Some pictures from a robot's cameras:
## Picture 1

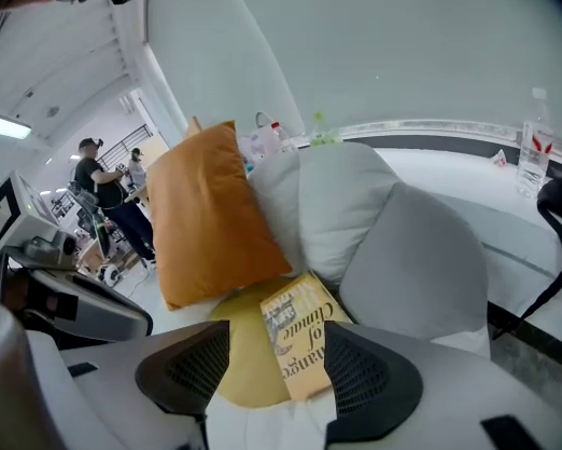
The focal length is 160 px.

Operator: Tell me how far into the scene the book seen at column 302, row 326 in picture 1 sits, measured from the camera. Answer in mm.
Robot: 291mm
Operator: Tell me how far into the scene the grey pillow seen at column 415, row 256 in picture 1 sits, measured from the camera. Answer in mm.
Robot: 205mm
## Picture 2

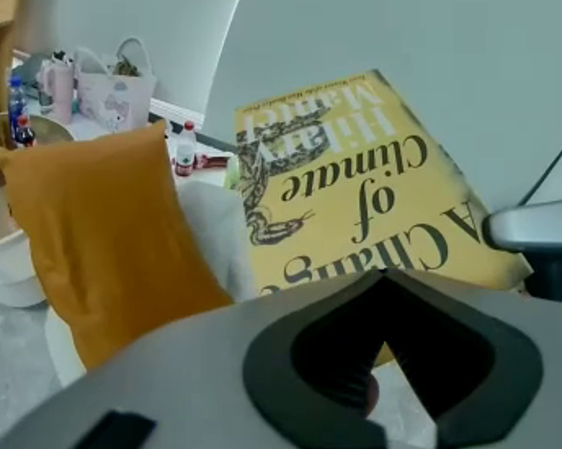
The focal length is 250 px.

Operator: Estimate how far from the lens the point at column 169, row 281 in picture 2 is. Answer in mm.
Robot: 556mm
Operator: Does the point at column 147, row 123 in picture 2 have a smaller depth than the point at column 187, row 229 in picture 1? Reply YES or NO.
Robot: NO
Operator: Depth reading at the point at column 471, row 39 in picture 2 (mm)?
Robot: 537mm
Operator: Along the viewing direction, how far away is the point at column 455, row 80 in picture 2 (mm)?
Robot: 658mm
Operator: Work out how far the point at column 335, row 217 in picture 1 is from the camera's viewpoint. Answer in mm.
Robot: 328mm
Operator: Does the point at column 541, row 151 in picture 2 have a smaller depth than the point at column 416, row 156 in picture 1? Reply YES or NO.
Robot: NO
